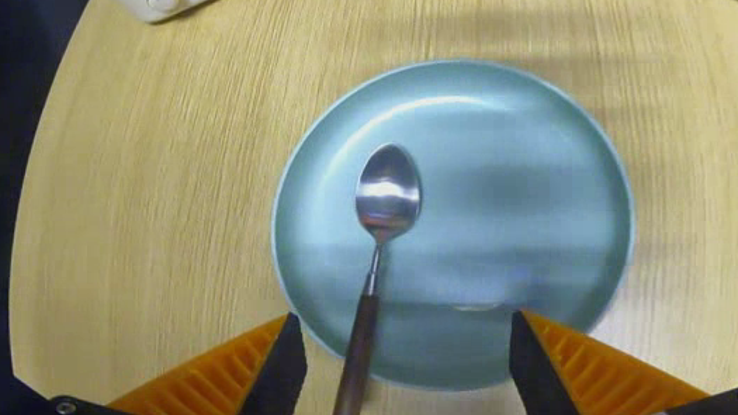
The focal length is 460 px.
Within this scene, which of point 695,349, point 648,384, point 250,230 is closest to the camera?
point 648,384

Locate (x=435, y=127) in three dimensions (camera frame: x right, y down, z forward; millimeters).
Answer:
(41, -57, 284)

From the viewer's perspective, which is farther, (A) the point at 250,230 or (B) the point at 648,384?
(A) the point at 250,230

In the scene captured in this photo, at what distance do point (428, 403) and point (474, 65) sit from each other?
24.3cm

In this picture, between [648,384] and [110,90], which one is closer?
[648,384]

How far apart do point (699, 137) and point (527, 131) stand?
0.118m

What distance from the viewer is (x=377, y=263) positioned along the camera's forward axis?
0.862ft

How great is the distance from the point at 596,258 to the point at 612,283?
0.022 metres

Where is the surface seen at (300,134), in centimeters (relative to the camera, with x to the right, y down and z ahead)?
(-5.0, -5.9, 32.3)

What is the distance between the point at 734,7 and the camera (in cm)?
23.6

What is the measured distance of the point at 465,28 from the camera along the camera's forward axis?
0.301 meters

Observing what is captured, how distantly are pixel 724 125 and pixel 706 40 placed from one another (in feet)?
0.252

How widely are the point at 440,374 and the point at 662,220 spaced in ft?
0.548

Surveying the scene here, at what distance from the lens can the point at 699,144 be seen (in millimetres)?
236

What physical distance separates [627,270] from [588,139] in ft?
0.292

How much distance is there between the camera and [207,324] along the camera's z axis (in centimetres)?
31.8

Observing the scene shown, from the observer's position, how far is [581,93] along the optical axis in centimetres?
26.8

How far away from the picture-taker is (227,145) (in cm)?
34.1

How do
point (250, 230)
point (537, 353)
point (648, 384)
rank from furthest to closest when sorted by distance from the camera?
point (250, 230), point (537, 353), point (648, 384)

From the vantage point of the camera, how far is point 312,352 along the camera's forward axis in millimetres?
292

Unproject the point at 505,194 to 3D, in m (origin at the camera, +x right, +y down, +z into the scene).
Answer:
(0.080, -0.007, 0.265)

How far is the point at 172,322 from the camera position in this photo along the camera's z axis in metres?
0.328
